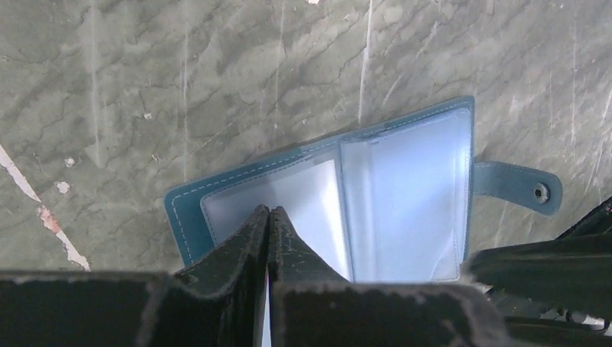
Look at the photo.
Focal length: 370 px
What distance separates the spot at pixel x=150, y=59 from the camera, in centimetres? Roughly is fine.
12 centimetres
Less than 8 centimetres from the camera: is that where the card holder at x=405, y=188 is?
no
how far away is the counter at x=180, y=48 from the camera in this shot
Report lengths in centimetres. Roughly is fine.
12 centimetres
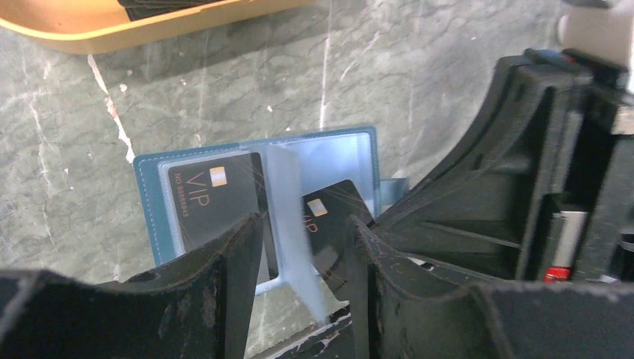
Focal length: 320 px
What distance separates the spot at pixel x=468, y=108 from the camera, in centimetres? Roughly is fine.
28 centimetres
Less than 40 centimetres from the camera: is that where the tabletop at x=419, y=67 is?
yes
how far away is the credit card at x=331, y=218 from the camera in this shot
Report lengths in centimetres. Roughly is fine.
19 centimetres
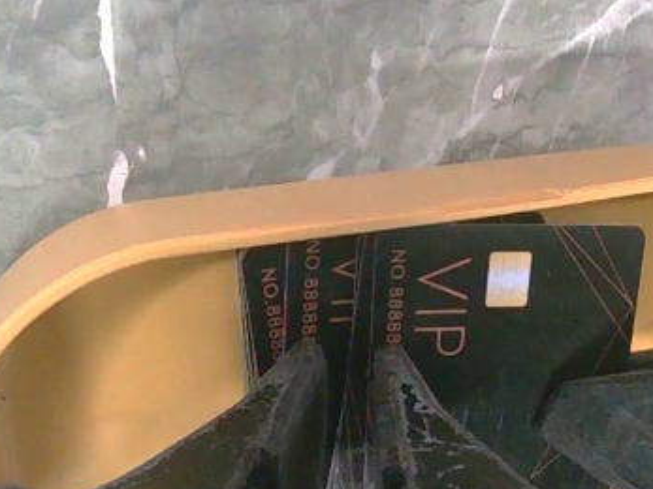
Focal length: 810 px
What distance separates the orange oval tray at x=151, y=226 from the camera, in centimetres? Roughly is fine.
13 centimetres
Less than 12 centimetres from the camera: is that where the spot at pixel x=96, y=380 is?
no
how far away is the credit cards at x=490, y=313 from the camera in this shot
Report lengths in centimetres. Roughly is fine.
16 centimetres
